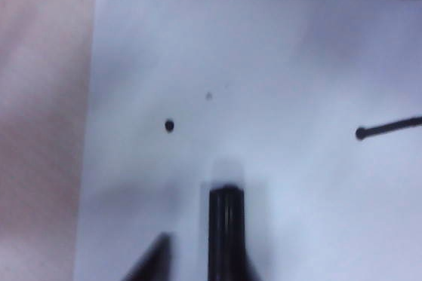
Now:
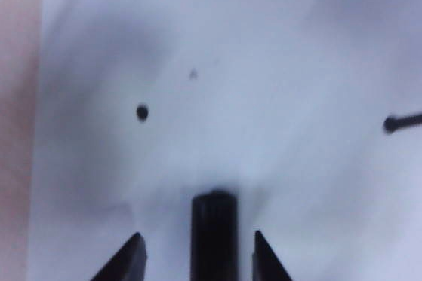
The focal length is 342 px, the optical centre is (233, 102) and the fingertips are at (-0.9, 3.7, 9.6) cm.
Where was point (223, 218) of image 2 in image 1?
[235, 205]
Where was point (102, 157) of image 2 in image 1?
[138, 160]
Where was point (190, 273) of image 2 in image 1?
[208, 254]
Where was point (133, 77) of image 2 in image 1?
[162, 98]
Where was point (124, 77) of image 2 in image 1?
[155, 98]
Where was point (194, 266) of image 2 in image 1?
[211, 248]
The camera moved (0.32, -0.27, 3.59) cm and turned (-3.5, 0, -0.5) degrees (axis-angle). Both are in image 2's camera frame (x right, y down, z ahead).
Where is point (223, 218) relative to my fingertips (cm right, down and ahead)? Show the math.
In image 1: (235, 205)
Lens distortion: small
With the camera's turn undone = (235, 205) rotated by (3.5, 0, 0.5) degrees = (234, 183)
Disparity in y = 183 - 218 = -35 px
Pixels from centre = 183 - 102 = 81 px
Depth = (focal length × move down - pixels from centre × move ahead) / disparity = (342 × (-0.27) - 81 × 3.59) / (-35) = (-92.34 - 290.79) / (-35) = -383.13 / (-35) = 10.9 cm
Right of the camera = (x - centre x) × depth / focal length = (223 - 233) × 10.9 / 342 = -0.3 cm
Down from the camera = (y - centre y) × depth / focal length = (218 - 102) × 10.9 / 342 = 3.7 cm
From the fingertips = (right, down, depth) - fingertips = (-0.3, 3.7, 10.9) - (-0.9, 3.7, 9.6) = (0.6, 0.0, 1.3) cm
Between the fingers? maybe
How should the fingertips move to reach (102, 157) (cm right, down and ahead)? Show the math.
In image 1: (138, 160)
Lens distortion: small
With the camera's turn undone = (138, 160) rotated by (3.5, 0, 0.5) degrees = (138, 138)
Disparity in x = 138 - 102 = 36 px
Pixels from centre = 138 - 233 = -95 px
Depth = (focal length × move right - pixels from centre × move ahead) / disparity = (342 × 0.32 - (-95) × 3.59) / 36 = (109.44 - (-341.05)) / 36 = 450.49 / 36 = 12.5 cm
Right of the camera = (x - centre x) × depth / focal length = (102 - 233) × 12.5 / 342 = -4.8 cm
Down from the camera = (y - centre y) × depth / focal length = (157 - 102) × 12.5 / 342 = 2.0 cm
From the fingertips = (right, down, depth) - fingertips = (-4.8, 2.0, 12.5) - (-0.9, 3.7, 9.6) = (-3.9, -1.7, 2.9) cm
Between the fingers? no
